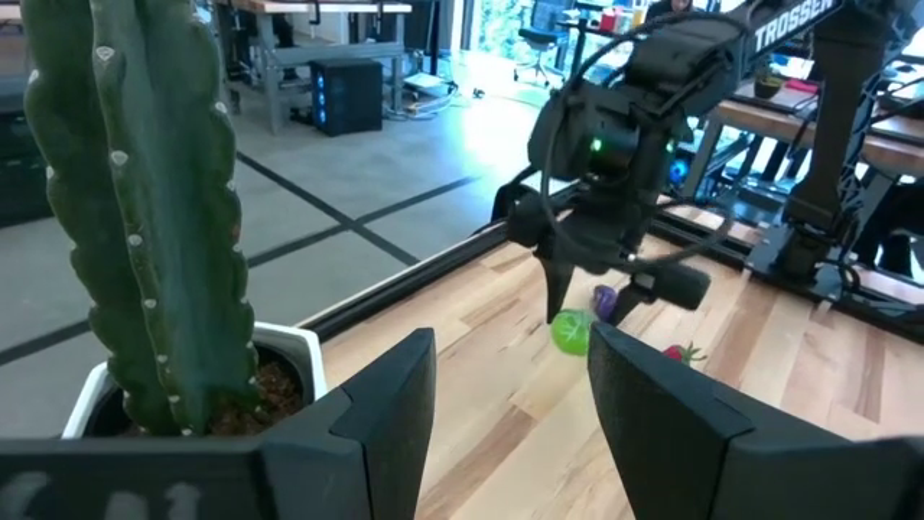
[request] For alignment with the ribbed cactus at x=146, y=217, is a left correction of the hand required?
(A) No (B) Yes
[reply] B
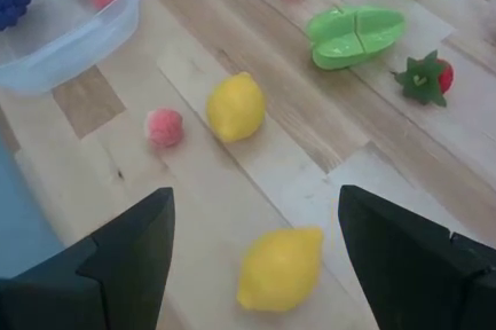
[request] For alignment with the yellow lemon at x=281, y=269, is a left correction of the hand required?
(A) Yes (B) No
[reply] B
